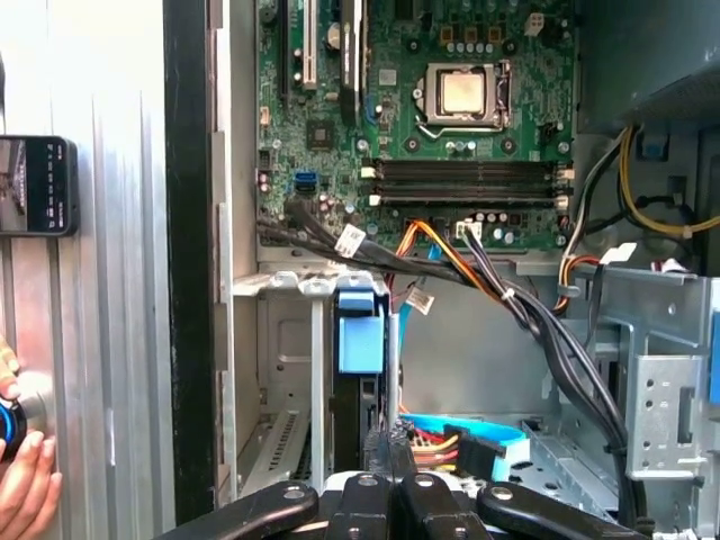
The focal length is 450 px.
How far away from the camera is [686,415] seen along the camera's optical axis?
214 millimetres

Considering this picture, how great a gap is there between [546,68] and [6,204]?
44.1cm

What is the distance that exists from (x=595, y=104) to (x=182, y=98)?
29.8 cm

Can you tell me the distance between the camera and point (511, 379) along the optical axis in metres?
0.381

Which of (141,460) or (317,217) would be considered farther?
(141,460)

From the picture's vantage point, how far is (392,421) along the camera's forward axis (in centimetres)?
22.5

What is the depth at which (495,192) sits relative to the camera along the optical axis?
34.1 cm

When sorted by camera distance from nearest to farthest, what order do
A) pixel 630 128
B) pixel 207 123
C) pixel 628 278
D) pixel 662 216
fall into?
pixel 207 123
pixel 628 278
pixel 630 128
pixel 662 216

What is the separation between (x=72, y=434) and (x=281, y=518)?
1.234 feet

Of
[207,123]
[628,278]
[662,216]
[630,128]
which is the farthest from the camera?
[662,216]

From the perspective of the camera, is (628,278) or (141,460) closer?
(628,278)

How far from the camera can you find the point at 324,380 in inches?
8.71

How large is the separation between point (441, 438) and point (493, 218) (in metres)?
0.178

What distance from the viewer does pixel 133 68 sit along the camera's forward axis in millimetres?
357

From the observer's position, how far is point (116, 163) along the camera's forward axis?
1.187ft

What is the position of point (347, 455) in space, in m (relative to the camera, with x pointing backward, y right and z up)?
(-0.222, -0.007, -0.090)

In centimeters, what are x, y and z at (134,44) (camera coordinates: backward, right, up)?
(-35.6, -18.3, 18.6)

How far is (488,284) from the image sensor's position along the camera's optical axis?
303 millimetres

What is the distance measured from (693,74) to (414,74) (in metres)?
0.181

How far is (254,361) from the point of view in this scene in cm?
35.6

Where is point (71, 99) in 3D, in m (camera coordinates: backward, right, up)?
(-0.358, -0.235, 0.143)

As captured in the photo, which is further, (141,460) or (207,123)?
(141,460)

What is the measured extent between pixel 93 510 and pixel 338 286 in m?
0.347
